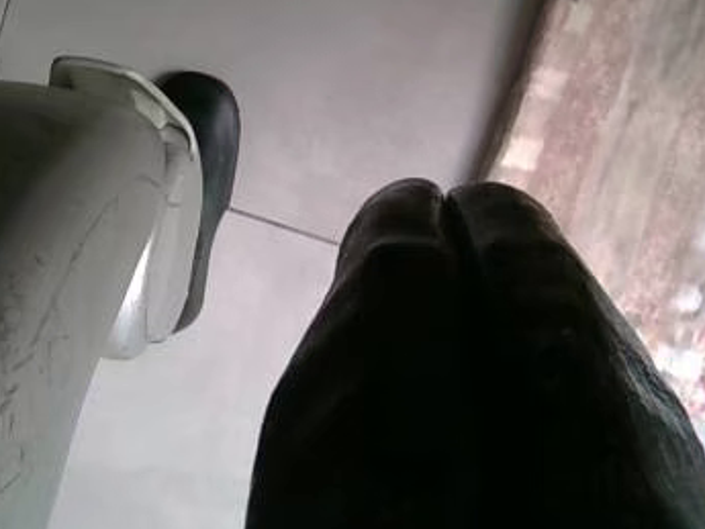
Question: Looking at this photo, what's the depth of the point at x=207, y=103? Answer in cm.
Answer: 60.2cm.

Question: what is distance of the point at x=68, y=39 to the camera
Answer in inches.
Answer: 23.8in.

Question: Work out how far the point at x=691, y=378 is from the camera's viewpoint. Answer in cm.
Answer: 68.0cm.

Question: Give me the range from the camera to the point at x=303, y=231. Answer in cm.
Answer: 64.4cm.

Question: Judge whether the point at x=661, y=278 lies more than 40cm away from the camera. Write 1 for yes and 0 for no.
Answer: 1

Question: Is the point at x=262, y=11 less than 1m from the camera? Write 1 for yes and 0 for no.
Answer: 1

